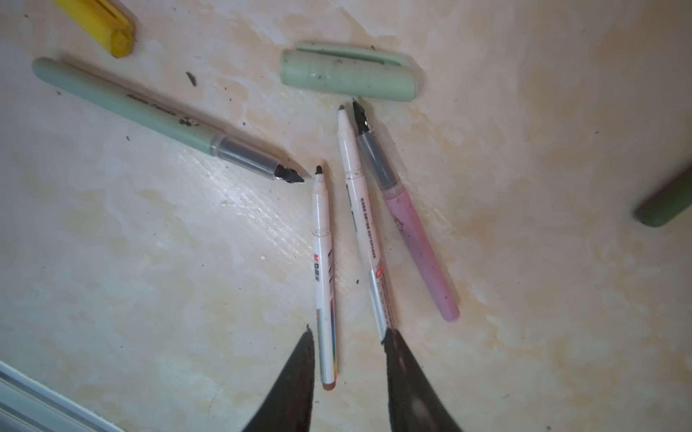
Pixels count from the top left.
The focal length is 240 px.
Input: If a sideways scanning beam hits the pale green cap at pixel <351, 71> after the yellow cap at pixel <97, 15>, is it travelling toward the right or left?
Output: right
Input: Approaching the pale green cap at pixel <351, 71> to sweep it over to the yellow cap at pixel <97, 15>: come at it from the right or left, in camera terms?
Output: right
